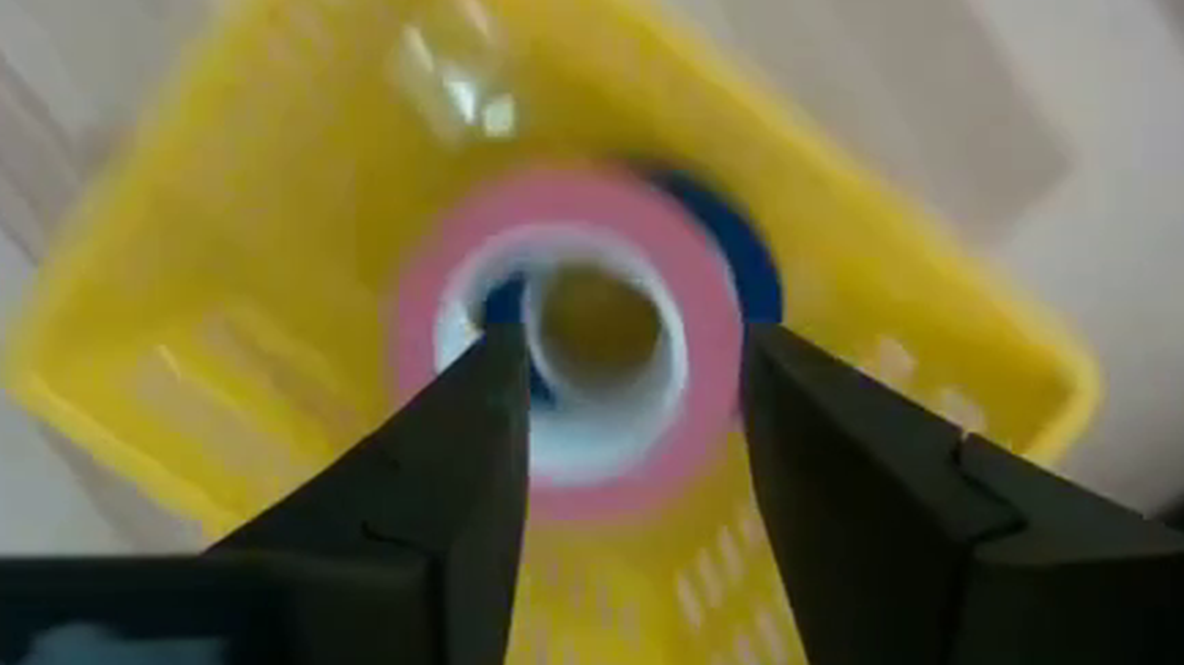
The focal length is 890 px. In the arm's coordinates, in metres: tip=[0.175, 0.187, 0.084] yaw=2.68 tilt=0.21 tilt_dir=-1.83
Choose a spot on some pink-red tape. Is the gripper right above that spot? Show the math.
Pink-red tape: at (570, 327)
Going straight down, the gripper lands at: (638, 270)
Error right in the image ≈ -0.014 m
Error up in the image ≈ -0.018 m
Image right, in the arm's axes = (cos(yaw), sin(yaw)) = (cos(2.68), sin(2.68)) = (-0.895, 0.445)
Image up, in the arm's axes = (-sin(yaw), cos(yaw)) = (-0.445, -0.895)
Move = error right * image right + error up * image up = -0.014 * (-0.895, 0.445) + (-0.018) * (-0.445, -0.895) = (0.021, 0.010) m
Target = tip + move = (0.175, 0.187) + (0.021, 0.010) = (0.196, 0.197) m
Distance to move = sqrt(0.021^2 + 0.010^2) = 0.023 m
Lined up (within 0.02 m)? 0.023 >= 0.02, so no
